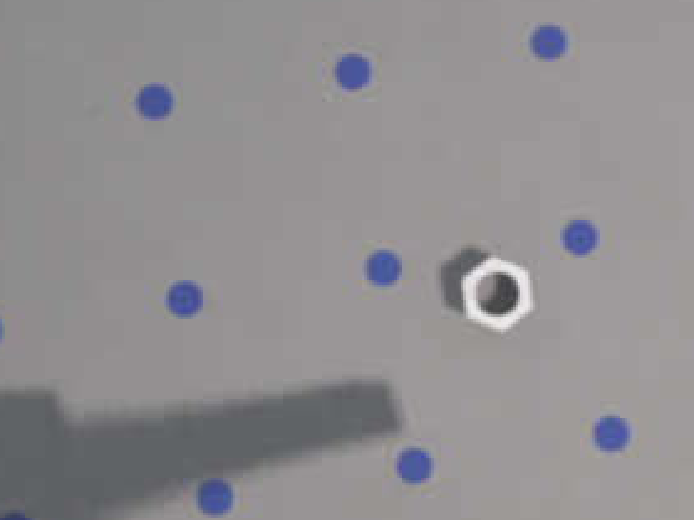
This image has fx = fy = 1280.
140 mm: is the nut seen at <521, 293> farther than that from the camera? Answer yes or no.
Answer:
Yes
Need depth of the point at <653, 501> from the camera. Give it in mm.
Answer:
Close to 189 mm.
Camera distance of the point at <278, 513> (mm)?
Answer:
Its depth is about 194 mm.
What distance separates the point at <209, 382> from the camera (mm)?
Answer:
Roughly 196 mm from the viewpoint.
